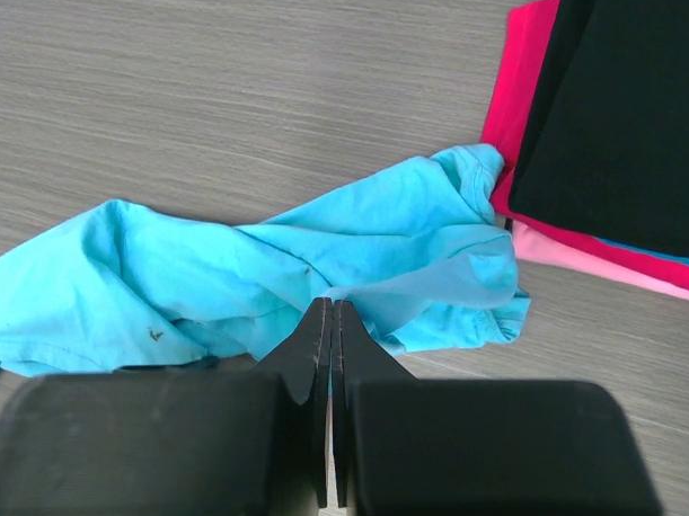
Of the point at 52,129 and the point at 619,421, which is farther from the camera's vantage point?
the point at 52,129

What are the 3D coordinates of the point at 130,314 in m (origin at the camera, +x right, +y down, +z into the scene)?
(-0.176, 0.047, 0.359)

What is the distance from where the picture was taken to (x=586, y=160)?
0.784 ft

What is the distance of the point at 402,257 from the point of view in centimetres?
32.6

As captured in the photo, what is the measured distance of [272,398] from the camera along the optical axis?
41 mm

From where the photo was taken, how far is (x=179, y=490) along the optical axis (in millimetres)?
30

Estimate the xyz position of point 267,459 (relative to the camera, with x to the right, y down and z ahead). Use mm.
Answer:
(-7, 19, 41)

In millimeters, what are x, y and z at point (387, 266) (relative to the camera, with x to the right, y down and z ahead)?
(31, 6, 325)

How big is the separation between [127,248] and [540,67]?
348 millimetres

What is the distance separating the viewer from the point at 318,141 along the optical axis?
37.0cm

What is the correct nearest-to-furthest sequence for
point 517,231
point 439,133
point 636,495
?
point 636,495, point 517,231, point 439,133

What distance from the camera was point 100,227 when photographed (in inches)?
14.74

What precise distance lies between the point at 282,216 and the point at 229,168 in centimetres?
6.8

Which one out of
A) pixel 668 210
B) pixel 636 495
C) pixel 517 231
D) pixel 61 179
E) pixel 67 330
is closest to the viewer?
pixel 636 495

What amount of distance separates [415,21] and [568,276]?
23.6cm

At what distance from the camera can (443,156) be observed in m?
0.32

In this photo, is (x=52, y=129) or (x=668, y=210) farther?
(x=52, y=129)

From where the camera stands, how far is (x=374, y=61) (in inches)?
14.32

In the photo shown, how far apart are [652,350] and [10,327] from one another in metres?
0.53

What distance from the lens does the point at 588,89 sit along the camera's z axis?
238 millimetres

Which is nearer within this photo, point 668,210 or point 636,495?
point 636,495

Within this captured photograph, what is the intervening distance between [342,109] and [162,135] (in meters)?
0.17

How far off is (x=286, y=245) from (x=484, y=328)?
16.1 cm
